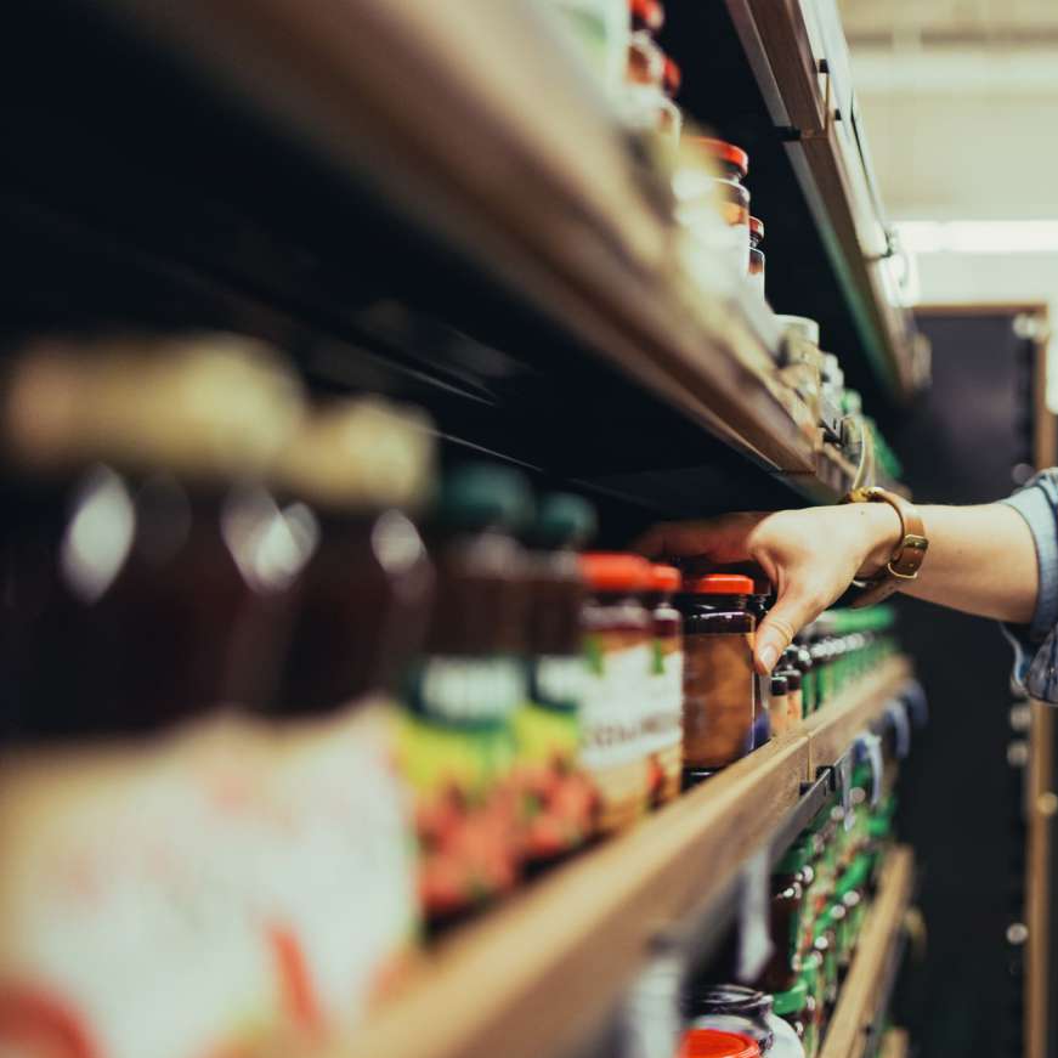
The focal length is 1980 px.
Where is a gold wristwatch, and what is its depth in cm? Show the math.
Position in the image: (899, 554)
Edges: (884, 598), (895, 494)
Apparent size = sqrt((895 - 884)**2 + (598 - 494)**2) = 105 px
Real size ~ 7.1 cm
Distance from the camera = focal length * real size / apparent size = 1980 * 7.1 / 105 = 133.9 cm
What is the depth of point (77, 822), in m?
0.596
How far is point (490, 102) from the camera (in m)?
0.649
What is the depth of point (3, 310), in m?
0.766
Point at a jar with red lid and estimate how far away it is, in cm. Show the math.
Position in the image: (617, 688)
Edges: (614, 554), (620, 829)
Apparent size = sqrt((620 - 614)**2 + (829 - 554)**2) = 275 px
Real size ~ 11.6 cm
Distance from the camera = focal length * real size / apparent size = 1980 * 11.6 / 275 = 83.5 cm
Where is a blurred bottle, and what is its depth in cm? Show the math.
Position in the image: (349, 714)
Edges: (327, 1029), (362, 400)
Apparent size = sqrt((362 - 327)**2 + (1029 - 400)**2) = 630 px
Real size ~ 21.3 cm
Distance from the camera = focal length * real size / apparent size = 1980 * 21.3 / 630 = 66.9 cm
